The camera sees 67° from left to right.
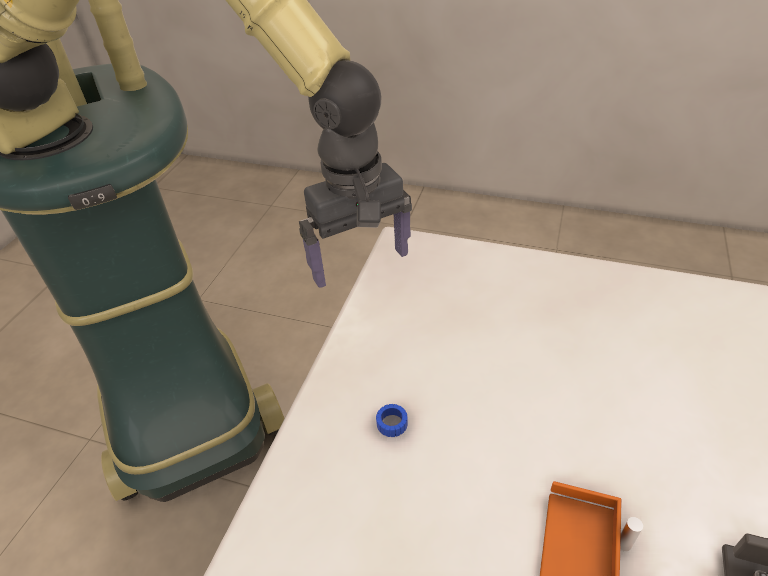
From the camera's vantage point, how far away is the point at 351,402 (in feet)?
2.682

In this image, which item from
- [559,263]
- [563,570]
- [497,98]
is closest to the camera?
[563,570]

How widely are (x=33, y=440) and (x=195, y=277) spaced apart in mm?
757

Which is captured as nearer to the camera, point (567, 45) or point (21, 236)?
point (21, 236)

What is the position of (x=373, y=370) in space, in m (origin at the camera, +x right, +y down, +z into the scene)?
(-0.016, 0.122, 0.858)

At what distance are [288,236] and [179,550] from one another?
125.2 cm

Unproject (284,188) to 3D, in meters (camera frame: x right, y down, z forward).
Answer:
(-0.445, -0.445, 2.595)

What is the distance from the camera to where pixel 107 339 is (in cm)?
123.4

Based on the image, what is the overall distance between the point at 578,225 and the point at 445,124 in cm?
66.5

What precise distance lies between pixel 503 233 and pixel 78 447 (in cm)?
162.8

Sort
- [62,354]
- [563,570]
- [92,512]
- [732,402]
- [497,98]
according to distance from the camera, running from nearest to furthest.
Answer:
[563,570]
[732,402]
[92,512]
[62,354]
[497,98]

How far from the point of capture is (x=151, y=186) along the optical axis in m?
1.106

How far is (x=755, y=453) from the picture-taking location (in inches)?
28.80

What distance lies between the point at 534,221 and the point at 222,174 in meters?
1.434

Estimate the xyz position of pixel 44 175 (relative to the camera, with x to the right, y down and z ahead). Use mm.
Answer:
(-478, -158, 817)

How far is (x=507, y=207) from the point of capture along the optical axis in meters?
2.411

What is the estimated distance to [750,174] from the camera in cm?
208.6

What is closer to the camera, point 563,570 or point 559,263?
point 563,570

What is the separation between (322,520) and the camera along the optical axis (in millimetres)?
694

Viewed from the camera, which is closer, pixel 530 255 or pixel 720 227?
pixel 530 255

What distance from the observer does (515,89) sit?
7.027ft

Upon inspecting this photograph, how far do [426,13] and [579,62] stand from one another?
0.563 meters

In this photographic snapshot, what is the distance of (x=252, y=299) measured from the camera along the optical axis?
2.076m
